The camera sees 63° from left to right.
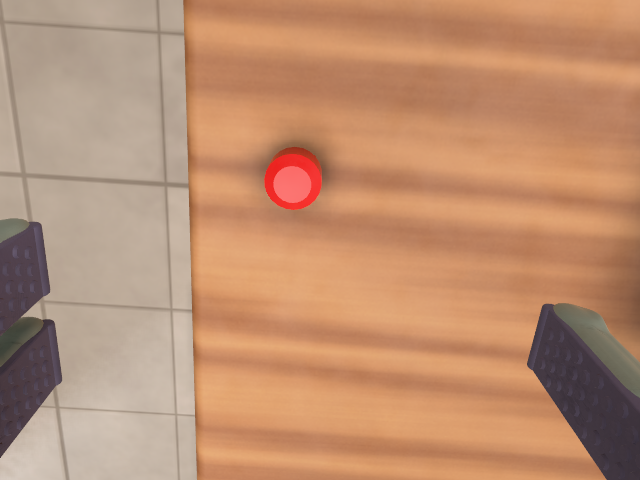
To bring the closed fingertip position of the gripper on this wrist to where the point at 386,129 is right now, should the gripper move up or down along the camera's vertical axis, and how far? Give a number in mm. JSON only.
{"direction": "up", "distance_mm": 75}

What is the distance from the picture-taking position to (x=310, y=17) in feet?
0.798

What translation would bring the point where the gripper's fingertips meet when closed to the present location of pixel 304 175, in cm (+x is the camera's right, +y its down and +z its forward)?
(-0.2, -5.1, 11.7)

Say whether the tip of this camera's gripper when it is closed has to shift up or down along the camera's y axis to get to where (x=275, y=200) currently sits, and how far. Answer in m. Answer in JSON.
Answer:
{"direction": "up", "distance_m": 0.039}

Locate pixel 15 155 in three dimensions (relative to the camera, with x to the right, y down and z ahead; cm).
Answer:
(-63.3, -17.6, 108.2)

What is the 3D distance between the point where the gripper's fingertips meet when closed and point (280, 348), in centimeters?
18.3

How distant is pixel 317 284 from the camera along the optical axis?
0.961 ft

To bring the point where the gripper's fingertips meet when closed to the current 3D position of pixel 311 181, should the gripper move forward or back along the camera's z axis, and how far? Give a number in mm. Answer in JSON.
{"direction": "forward", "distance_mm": 118}

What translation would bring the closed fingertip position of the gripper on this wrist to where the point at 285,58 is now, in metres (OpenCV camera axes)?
(-0.011, -0.107, 0.119)

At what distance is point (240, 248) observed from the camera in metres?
0.286

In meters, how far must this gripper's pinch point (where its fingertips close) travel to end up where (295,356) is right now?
0.186

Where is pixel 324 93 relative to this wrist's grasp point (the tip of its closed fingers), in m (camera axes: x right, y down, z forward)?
(0.008, -0.092, 0.124)

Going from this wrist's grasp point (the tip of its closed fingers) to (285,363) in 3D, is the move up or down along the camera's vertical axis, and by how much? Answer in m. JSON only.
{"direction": "down", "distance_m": 0.054}

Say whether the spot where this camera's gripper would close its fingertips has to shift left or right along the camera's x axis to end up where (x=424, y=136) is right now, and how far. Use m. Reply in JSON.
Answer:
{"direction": "right", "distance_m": 0.058}

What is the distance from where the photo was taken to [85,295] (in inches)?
47.13

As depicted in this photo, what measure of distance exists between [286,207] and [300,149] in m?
0.030

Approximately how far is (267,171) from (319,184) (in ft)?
0.085

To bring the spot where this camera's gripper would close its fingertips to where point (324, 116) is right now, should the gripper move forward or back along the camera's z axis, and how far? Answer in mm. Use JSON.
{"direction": "forward", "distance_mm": 128}

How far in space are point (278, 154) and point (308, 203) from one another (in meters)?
0.029

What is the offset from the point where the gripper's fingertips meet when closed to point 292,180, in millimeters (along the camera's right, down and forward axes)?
(-8, -48, 118)
